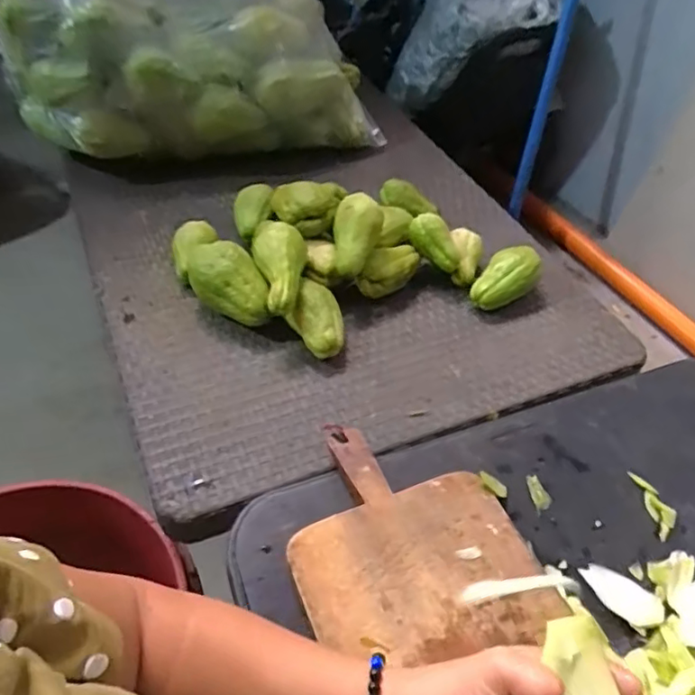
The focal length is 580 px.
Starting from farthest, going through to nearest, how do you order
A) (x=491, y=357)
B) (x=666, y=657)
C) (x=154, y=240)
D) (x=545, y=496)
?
(x=154, y=240)
(x=491, y=357)
(x=545, y=496)
(x=666, y=657)

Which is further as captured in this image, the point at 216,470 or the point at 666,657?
the point at 216,470

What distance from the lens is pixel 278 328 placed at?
843 millimetres

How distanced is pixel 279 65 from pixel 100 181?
396 millimetres

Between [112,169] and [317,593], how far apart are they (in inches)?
35.00

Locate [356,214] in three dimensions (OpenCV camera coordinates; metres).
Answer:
(0.013, -0.193, 0.856)

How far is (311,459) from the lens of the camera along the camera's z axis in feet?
2.29

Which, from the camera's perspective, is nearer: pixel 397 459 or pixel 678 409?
pixel 397 459

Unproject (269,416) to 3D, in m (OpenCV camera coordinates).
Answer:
(-0.102, 0.091, 0.742)

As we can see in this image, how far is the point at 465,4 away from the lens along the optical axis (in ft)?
4.74

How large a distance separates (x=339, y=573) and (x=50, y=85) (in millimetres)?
969

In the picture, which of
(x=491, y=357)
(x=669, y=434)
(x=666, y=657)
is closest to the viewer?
(x=666, y=657)

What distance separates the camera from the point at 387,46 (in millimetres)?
2216

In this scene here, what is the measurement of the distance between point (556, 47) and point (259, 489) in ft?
4.51

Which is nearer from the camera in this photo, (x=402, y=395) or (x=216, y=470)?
(x=216, y=470)

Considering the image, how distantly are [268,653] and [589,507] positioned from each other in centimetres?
45.4

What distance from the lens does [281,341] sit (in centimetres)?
83.4

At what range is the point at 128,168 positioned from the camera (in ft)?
3.64

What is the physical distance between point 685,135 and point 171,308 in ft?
4.24

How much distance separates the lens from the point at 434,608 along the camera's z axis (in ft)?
1.76

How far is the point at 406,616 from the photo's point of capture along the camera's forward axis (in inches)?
20.77

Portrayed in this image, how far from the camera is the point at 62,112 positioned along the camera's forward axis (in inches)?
39.69

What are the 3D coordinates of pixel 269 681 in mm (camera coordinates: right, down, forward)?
(-47, 199, 332)
